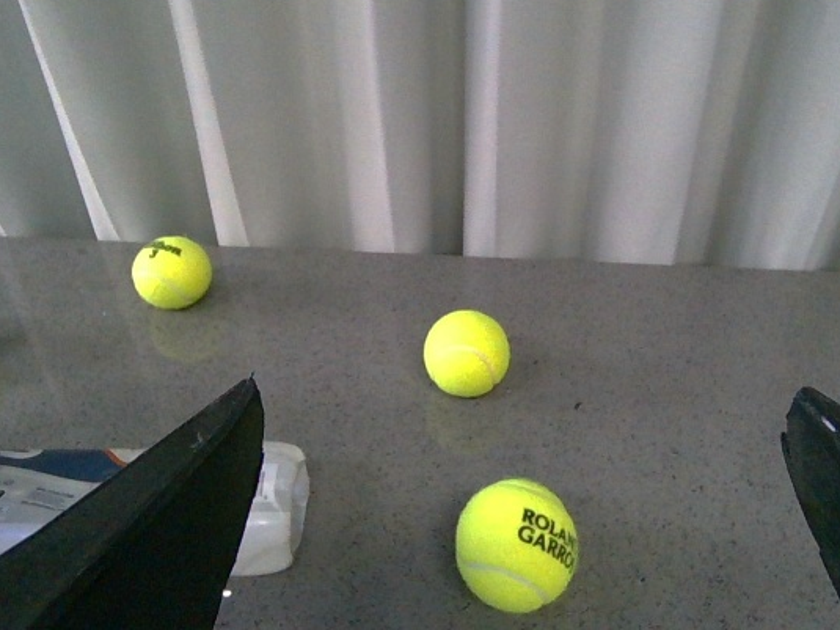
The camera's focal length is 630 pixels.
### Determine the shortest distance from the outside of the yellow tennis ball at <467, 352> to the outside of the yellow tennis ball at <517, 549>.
About 0.129 metres.

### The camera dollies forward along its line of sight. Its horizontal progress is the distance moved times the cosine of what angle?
About 34 deg.

